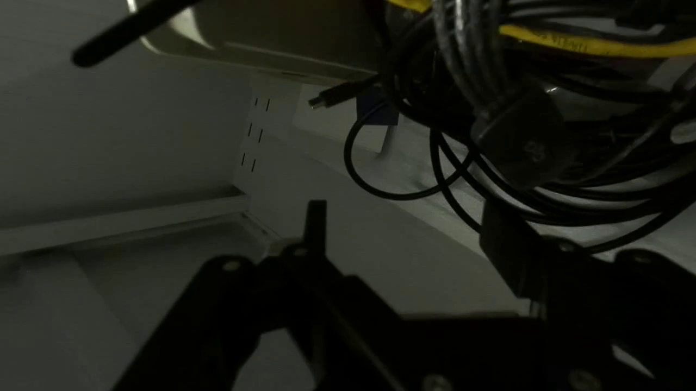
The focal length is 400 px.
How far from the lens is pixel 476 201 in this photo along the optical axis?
38.7cm

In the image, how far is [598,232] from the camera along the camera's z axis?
1.010 feet

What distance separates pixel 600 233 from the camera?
1.010 ft
